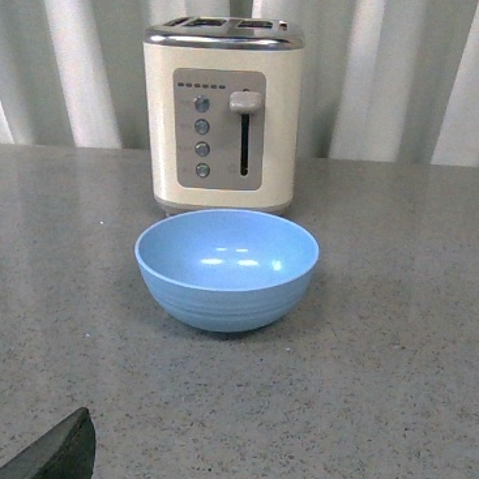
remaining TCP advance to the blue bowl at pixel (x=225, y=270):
12.7 in
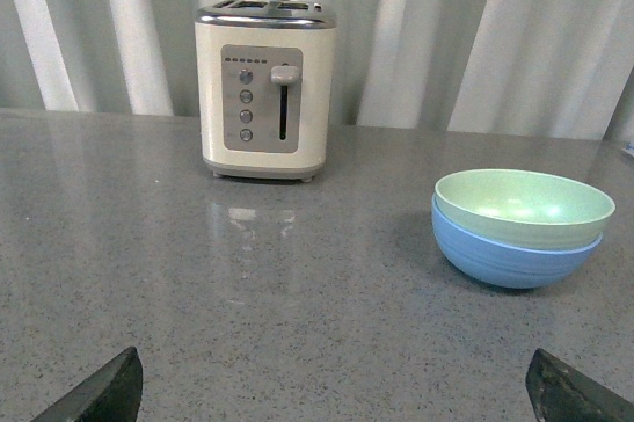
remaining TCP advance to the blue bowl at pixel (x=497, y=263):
8.9 in
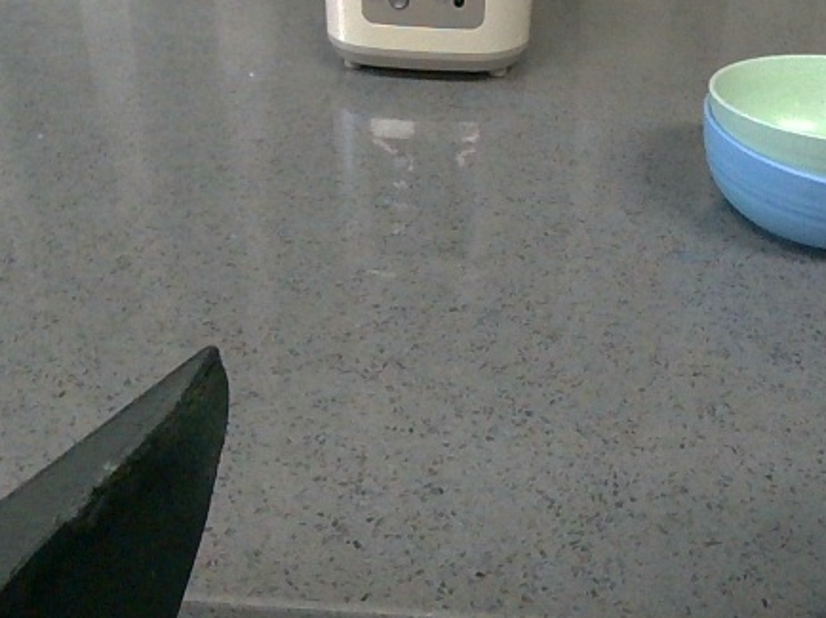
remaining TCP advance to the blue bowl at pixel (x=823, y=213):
8.8 in
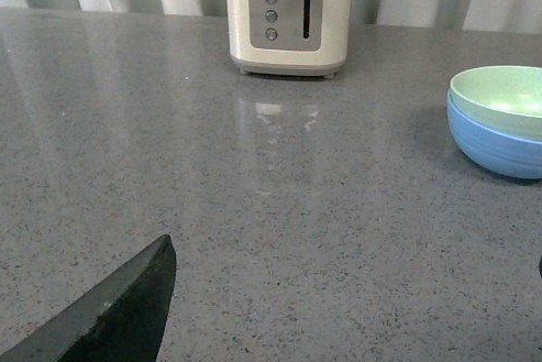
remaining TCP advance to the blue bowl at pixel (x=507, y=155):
8.9 in
